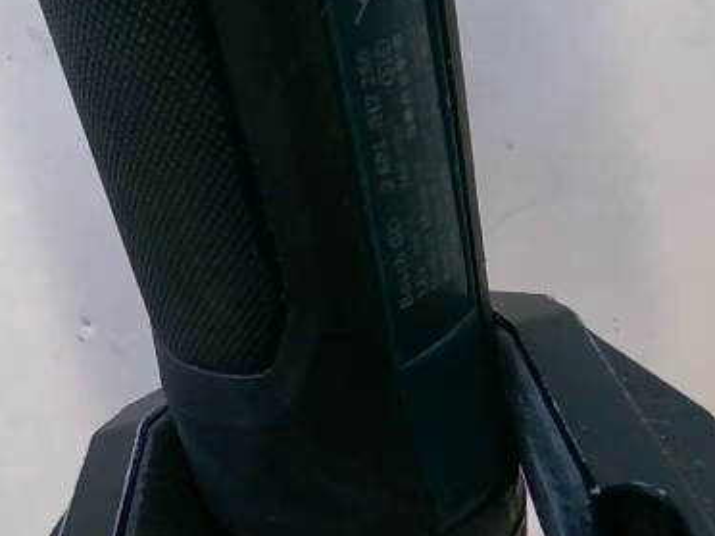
The estimated depth of point <404, 91> from the camera is six centimetres.
Point <402, 390> is at a depth of seven centimetres.
From the lens, point <671, 429> is about six centimetres away.
The distance between the lens and point <281, 179> is six centimetres.
